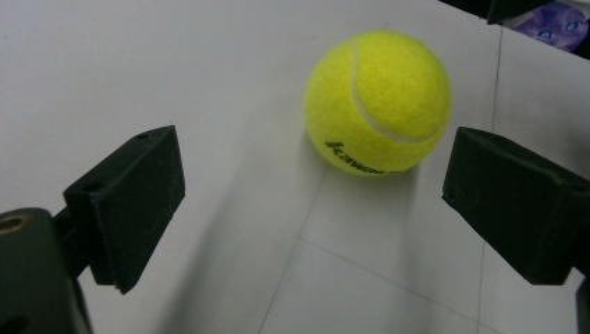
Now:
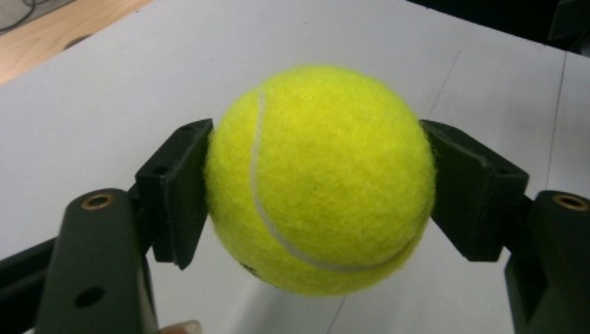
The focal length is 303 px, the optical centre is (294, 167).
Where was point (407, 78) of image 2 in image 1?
hidden
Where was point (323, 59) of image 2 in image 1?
[200, 35]
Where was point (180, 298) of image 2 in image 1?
out of view
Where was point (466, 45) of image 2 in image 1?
[395, 17]
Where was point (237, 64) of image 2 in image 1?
[54, 44]
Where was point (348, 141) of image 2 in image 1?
moved
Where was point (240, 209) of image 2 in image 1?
moved
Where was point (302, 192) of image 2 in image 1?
moved
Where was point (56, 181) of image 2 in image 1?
out of view
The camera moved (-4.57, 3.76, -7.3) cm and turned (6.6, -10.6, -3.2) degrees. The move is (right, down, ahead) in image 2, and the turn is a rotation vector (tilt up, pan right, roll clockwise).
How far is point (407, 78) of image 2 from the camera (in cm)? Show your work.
In image 1: hidden, so can't triangulate
Depth by eye ≈ 27.5 cm
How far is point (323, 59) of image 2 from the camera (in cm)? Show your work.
In image 1: (200, 35)
Lens distortion: small
With the camera's turn undone = (200, 35) rotated by (-6.6, 10.6, 3.2) degrees = (267, 76)
Disparity in x = 267 − 323 = -56 px
Pixels from centre = 267 − 294 = -27 px
Depth = (focal length × move right − pixels from centre × move ahead) / disparity = (303 × (-4.57) − (-27) × (-7.3)) / (-56) = (-1384.71 − 197.1) / (-56) = -1581.81 / (-56) = 28.2 cm
